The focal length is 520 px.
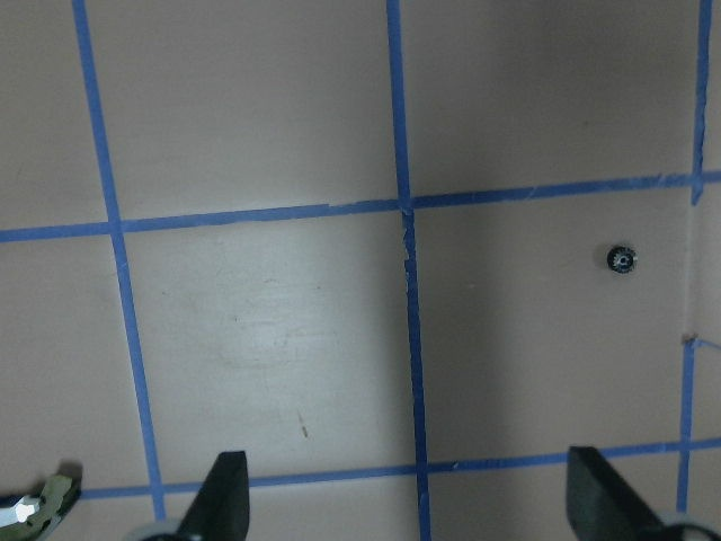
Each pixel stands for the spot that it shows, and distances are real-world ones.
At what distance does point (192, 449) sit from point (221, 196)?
22.9 cm

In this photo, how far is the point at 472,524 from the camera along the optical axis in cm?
49.0

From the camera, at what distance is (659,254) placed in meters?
0.445

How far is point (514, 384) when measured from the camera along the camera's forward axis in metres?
0.465

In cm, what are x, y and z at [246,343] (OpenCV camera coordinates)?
(-10.2, 6.1, 45.4)

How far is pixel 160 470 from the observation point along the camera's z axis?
0.475 meters

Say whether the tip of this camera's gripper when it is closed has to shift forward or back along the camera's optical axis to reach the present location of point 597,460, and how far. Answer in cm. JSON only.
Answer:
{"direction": "back", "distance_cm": 2.7}

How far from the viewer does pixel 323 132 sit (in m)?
0.421

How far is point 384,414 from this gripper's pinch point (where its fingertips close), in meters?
0.316

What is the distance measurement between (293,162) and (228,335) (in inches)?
6.22

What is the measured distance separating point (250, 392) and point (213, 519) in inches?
14.15

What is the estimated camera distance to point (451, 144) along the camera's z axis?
1.393 feet

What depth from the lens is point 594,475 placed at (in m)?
0.128

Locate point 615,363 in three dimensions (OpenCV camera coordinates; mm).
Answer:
(223, 81, 463)

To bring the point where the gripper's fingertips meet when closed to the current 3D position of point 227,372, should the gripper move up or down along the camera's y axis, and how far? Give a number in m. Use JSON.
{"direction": "down", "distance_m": 0.030}

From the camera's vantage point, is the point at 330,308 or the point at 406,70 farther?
the point at 330,308

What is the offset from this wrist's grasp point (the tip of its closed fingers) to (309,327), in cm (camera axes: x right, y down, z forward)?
(-5.9, -1.0, 29.2)

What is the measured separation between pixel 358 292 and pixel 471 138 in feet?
0.517

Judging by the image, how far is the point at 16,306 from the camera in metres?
0.443

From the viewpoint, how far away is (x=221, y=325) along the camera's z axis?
1.477ft

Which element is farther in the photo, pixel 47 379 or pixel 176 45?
pixel 47 379

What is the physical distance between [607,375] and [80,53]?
1.687ft

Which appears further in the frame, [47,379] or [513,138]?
[47,379]

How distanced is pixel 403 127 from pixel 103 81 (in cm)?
24.0

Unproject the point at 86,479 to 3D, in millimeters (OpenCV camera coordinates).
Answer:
(-253, 189, 475)
